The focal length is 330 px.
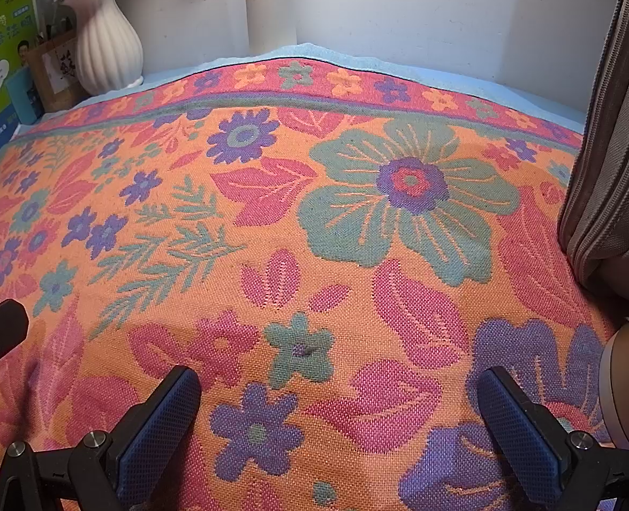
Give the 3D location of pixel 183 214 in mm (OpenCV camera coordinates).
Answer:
(-69, -22, 161)

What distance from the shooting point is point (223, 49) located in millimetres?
354

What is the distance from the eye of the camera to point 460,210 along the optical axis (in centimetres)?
15.3

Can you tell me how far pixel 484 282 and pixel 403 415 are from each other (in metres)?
0.067

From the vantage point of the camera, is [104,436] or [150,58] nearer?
[104,436]

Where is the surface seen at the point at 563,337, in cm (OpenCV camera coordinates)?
(10.3, 3.3, 10.4)

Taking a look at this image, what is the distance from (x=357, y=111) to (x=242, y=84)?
0.302 feet

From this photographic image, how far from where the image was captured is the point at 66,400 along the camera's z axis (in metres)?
0.097

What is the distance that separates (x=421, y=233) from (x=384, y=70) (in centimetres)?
16.8

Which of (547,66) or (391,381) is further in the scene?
(547,66)

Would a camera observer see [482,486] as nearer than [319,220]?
Yes

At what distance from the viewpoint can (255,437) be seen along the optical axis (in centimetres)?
9.3

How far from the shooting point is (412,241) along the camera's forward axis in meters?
0.142

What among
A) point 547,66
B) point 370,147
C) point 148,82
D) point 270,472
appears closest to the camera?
point 270,472

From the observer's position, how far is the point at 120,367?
0.356 feet

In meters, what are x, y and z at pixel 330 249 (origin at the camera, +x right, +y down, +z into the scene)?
(0.007, -0.003, 0.142)

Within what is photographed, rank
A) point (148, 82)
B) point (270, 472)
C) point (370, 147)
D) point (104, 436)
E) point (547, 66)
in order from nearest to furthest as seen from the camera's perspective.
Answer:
point (104, 436), point (270, 472), point (370, 147), point (547, 66), point (148, 82)

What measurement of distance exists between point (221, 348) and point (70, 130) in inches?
12.30

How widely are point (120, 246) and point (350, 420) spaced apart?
13.8 centimetres

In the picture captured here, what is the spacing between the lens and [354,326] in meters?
0.118

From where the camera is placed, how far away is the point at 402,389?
0.331 feet

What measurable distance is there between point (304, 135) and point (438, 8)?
0.253m

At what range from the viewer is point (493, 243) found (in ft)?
0.455
